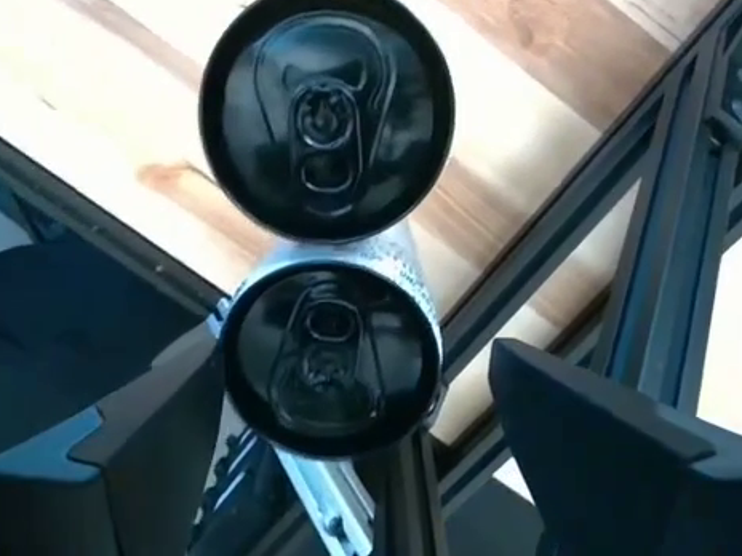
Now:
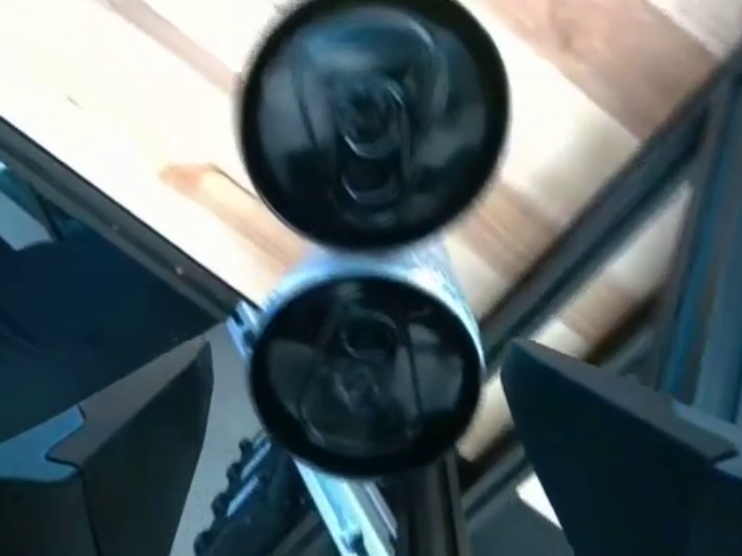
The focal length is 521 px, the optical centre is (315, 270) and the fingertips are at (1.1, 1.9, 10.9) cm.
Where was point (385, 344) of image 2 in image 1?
[349, 329]
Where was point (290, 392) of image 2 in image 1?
[260, 376]
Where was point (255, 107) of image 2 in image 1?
[218, 107]
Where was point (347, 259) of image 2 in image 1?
[309, 249]
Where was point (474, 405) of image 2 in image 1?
[433, 383]
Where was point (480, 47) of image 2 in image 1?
[425, 47]
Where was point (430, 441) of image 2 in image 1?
[394, 420]
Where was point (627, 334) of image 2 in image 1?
[587, 322]
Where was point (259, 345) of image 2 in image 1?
[230, 332]
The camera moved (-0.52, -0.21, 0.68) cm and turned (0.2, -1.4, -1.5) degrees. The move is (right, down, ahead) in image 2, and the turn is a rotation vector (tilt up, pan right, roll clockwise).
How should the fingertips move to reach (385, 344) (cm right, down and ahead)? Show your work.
In image 1: (349, 329)
Lens distortion: small
Corrected for the turn = (349, 329) rotated by (-0.2, 1.4, 1.5) degrees = (360, 332)
Shift in x = 360 - 385 = -25 px
Pixels from centre = 360 - 315 = 45 px
Depth = (focal length × move right - pixels from centre × move ahead) / shift = (521 × (-0.52) - 45 × 0.68) / (-25) = (-270.92 - 30.6) / (-25) = -301.52 / (-25) = 12.1 cm
Right of the camera = (x - centre x) × depth / focal length = (385 - 315) × 12.1 / 521 = 1.6 cm
Down from the camera = (y - centre y) × depth / focal length = (344 - 270) × 12.1 / 521 = 1.7 cm
From the fingertips = (right, down, depth) - fingertips = (1.6, 1.7, 12.1) - (1.1, 1.9, 10.9) = (0.5, -0.2, 1.2) cm
Between the fingers? maybe
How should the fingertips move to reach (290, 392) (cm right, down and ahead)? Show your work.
In image 1: (260, 376)
Lens distortion: small
Corrected for the turn = (260, 376) rotated by (-0.2, 1.4, 1.5) degrees = (270, 376)
Shift in x = 270 - 290 = -20 px
Pixels from centre = 270 - 315 = -45 px
Depth = (focal length × move right - pixels from centre × move ahead) / shift = (521 × (-0.52) - (-45) × 0.68) / (-20) = (-270.92 - (-30.6)) / (-20) = -240.32 / (-20) = 12.0 cm
Right of the camera = (x - centre x) × depth / focal length = (290 - 315) × 12.0 / 521 = -0.6 cm
Down from the camera = (y - centre y) × depth / focal length = (392 - 270) × 12.0 / 521 = 2.8 cm
From the fingertips = (right, down, depth) - fingertips = (-0.6, 2.8, 12.0) - (1.1, 1.9, 10.9) = (-1.7, 0.9, 1.1) cm
Between the fingers? maybe
